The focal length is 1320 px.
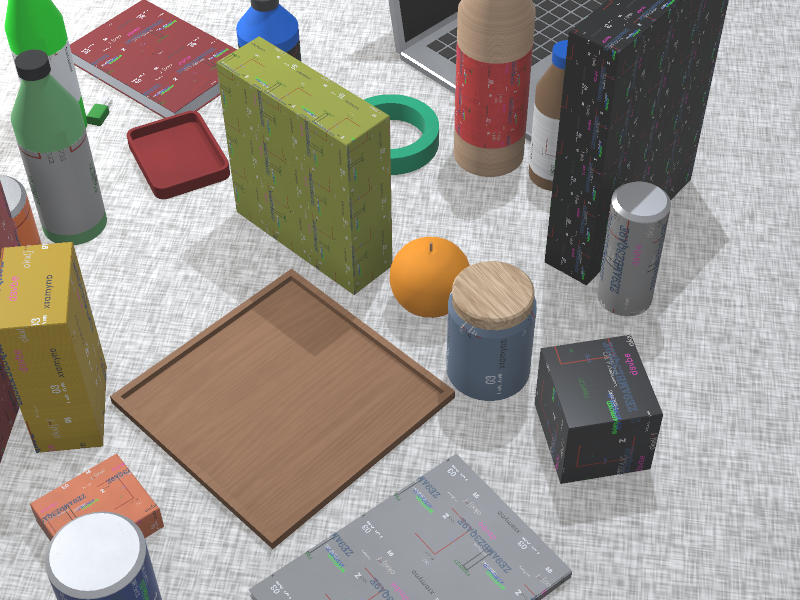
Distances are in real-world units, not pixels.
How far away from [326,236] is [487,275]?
0.188 m

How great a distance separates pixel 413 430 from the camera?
3.861 ft

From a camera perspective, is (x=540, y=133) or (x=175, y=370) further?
(x=540, y=133)

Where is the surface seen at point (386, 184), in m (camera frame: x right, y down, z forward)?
(-0.013, -0.107, 1.228)

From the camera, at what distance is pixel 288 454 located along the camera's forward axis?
45.67 inches

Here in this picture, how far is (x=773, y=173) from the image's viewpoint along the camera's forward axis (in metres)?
1.404

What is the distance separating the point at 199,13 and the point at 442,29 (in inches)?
11.76

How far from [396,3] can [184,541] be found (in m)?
0.685

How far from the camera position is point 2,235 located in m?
1.134

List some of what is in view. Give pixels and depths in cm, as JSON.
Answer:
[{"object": "bottle", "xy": [56, 154], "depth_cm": 125.1}]

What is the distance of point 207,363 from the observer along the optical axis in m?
1.230

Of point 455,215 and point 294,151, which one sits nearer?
point 294,151

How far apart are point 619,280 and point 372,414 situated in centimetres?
26.3

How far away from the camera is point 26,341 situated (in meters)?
1.057

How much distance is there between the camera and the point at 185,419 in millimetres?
1187

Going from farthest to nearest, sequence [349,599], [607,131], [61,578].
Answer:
[607,131] → [349,599] → [61,578]

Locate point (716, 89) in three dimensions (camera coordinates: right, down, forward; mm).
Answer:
(359, -239, 1498)

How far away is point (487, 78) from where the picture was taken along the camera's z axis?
1307 mm
